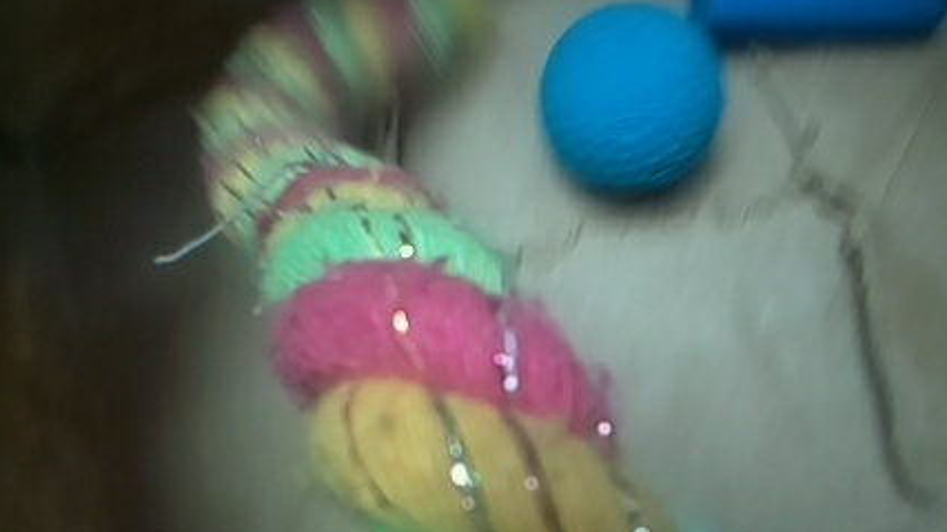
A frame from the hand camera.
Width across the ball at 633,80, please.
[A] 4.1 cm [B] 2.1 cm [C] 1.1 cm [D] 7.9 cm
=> A
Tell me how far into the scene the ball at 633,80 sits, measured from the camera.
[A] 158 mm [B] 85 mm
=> A
